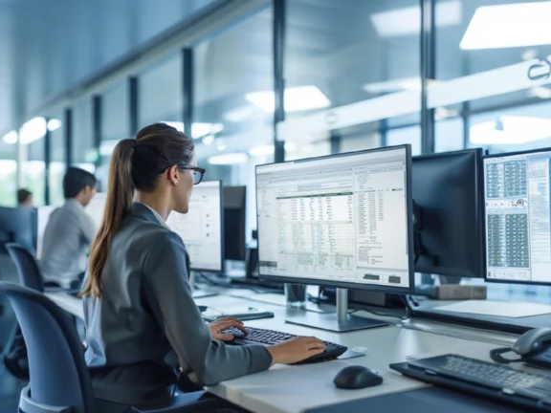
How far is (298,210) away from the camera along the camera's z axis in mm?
1958

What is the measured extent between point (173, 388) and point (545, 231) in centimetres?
105

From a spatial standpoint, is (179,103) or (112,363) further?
(179,103)

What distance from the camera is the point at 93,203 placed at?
3.83 metres

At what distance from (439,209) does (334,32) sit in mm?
3539

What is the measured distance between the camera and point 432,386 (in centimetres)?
122

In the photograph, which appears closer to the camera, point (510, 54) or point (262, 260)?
point (262, 260)

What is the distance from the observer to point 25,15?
4911 mm

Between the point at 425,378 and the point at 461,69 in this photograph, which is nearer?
the point at 425,378

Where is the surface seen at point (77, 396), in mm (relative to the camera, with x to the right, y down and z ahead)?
(-453, 433, 1329)

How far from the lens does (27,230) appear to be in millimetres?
6137

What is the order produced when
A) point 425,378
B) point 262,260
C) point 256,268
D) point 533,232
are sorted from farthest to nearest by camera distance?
point 256,268
point 262,260
point 533,232
point 425,378

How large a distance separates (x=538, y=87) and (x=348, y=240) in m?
1.80

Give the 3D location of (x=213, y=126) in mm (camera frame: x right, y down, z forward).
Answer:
(-602, -778, 5713)

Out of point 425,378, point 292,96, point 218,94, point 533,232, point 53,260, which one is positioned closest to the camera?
point 425,378

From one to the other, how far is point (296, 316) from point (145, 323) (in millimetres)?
804

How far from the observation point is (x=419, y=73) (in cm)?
350

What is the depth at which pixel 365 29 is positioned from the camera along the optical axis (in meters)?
4.71

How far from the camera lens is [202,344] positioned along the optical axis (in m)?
1.29

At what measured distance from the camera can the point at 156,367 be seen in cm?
144

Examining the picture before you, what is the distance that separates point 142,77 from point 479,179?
584 centimetres

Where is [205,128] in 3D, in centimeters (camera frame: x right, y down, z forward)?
(-70, -77, 579)

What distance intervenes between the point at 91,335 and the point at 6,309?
6.12m
